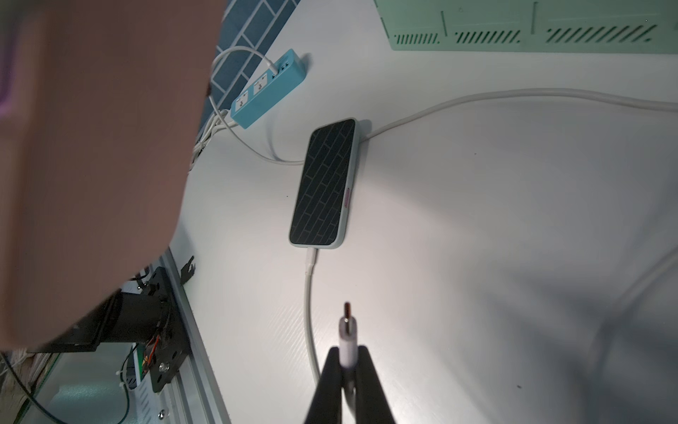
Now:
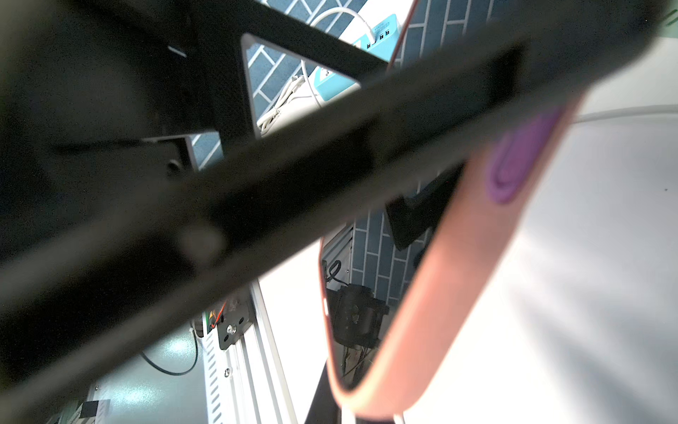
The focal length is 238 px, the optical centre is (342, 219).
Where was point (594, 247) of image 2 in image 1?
[437, 200]
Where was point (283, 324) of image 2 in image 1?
[218, 343]
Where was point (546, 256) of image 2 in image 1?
[409, 216]
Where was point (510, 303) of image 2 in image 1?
[390, 259]
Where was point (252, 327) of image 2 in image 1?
[187, 359]
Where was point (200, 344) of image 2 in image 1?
[133, 396]
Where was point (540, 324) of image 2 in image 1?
[410, 269]
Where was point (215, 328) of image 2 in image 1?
[148, 372]
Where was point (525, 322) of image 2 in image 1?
[400, 271]
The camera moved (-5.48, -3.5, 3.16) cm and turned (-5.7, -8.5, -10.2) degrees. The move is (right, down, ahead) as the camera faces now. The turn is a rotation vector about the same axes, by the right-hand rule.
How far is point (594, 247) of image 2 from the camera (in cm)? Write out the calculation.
Match in image 1: (437, 200)
Lens distortion: small
With the camera's turn undone = (437, 200) rotated by (5.7, 8.5, 10.2) degrees = (486, 196)
Shift in x = 486 - 594 = -108 px
Pixels from centre = 486 - 342 = 144 px
Depth = (focal length * move right - pixels from centre * move ahead) / shift = (238 * (-5.48) - 144 * 3.16) / (-108) = (-1304.24 - 455.04) / (-108) = -1759.28 / (-108) = 16.3 cm
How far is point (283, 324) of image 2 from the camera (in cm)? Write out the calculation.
Match in image 1: (218, 343)
Lens distortion: small, but non-square pixels can throw off triangulation
Estimated depth ~ 29.8 cm
